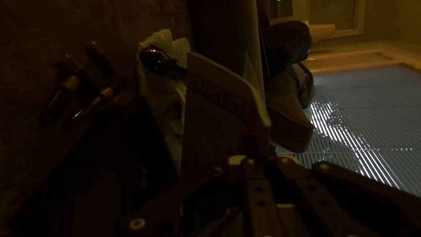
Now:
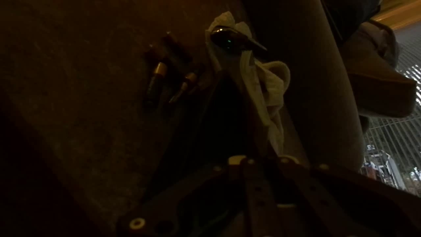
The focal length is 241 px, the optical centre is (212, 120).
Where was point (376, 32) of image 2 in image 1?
[301, 74]
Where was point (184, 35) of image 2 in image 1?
[112, 45]
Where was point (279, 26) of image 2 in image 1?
[218, 51]
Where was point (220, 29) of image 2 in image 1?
[153, 50]
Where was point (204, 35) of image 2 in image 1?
[136, 47]
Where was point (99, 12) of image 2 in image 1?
[9, 11]
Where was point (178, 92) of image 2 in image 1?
[88, 107]
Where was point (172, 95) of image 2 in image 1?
[80, 109]
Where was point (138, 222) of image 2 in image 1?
on the gripper
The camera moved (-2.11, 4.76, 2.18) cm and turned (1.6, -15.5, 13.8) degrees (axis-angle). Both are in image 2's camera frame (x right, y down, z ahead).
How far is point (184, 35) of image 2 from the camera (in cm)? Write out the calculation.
Match in image 1: (112, 45)
Lens distortion: small
With the camera's turn undone = (112, 45) rotated by (-1.6, 15.5, -13.8) degrees = (170, 74)
Disparity in y = 74 - 35 = 39 px
Pixels from centre = 74 - 120 = -46 px
Depth = (focal length · move down - pixels from centre · move ahead) / disparity = (241 · 4.76 - (-46) · 2.18) / 39 = (1147.16 - (-100.28)) / 39 = 1247.44 / 39 = 32.0 cm
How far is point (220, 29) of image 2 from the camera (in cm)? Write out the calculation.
Match in image 1: (153, 50)
Lens distortion: small
With the camera's turn undone = (153, 50) rotated by (-1.6, 15.5, -13.8) degrees = (205, 67)
Disparity in y = 67 - 29 = 38 px
Pixels from centre = 67 - 120 = -53 px
Depth = (focal length · move down - pixels from centre · move ahead) / disparity = (241 · 4.76 - (-53) · 2.18) / 38 = (1147.16 - (-115.54)) / 38 = 1262.7 / 38 = 33.2 cm
